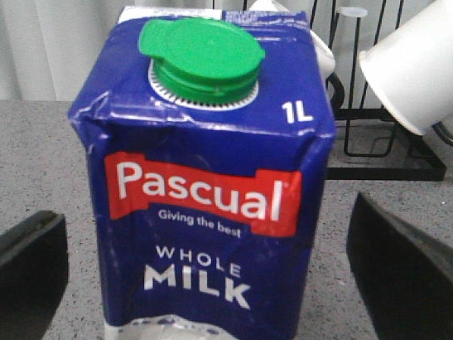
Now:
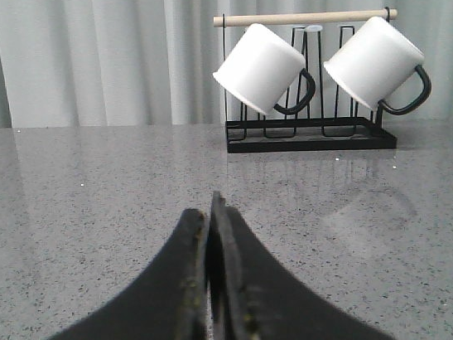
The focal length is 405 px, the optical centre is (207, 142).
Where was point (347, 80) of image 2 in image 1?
[393, 95]
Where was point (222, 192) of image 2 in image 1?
hidden
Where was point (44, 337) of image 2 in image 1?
out of view
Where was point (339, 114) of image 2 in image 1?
[361, 101]
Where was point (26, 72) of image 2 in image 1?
out of view
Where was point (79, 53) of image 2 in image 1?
[8, 3]
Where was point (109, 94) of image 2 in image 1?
[56, 63]
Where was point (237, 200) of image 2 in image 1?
hidden
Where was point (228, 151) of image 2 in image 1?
hidden
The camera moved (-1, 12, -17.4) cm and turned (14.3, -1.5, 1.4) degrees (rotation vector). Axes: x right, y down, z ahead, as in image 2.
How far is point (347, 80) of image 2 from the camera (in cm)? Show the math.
Same point in image 1: (393, 95)
Lens distortion: small
Without the rotation = (393, 95) rotated by (-14.3, 1.5, -1.4) degrees = (406, 192)
Disparity in y = 192 − 80 = 112 px
Pixels from centre = 192 − 142 = 50 px
Depth = (focal length × move down − pixels from centre × move ahead) / disparity = (405 × 12 − 50 × (-17.4)) / 112 = (4860 − (-870)) / 112 = 5730 / 112 = 51.2 cm
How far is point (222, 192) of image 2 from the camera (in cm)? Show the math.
Same point in image 1: hidden, so can't triangulate
Depth ≈ 43.1 cm
